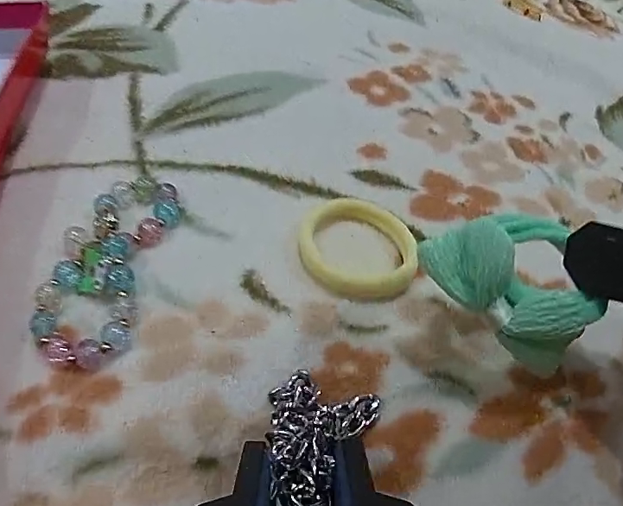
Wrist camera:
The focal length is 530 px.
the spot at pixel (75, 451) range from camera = 114 mm
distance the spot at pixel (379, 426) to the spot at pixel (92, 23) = 235 mm
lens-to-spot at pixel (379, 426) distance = 129 mm
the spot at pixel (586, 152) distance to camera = 246 mm
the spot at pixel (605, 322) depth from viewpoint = 167 mm
